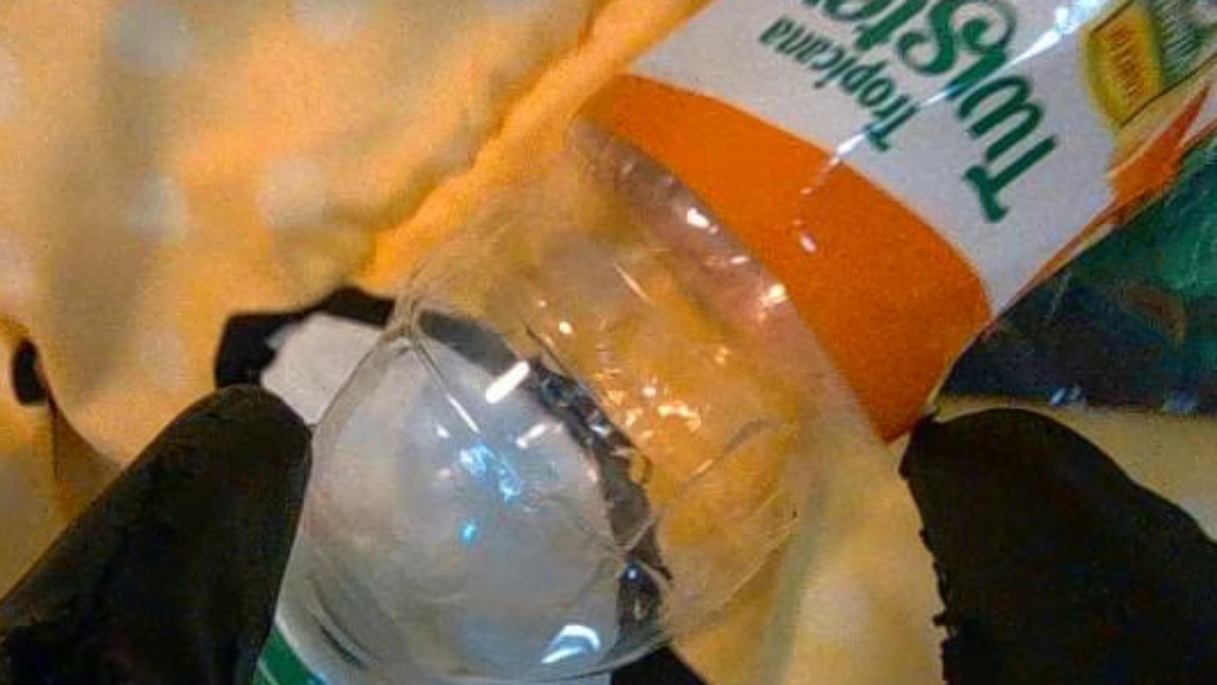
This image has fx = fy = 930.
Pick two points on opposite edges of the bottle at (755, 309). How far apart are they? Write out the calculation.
Real size ≈ 4.6 cm
Endpoints: (582, 124), (868, 429)
Size in pixels = √((868 − 582)² + (429 − 124)²) = 418 px
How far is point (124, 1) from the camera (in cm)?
11.5
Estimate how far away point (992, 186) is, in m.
0.09
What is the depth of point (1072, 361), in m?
0.12
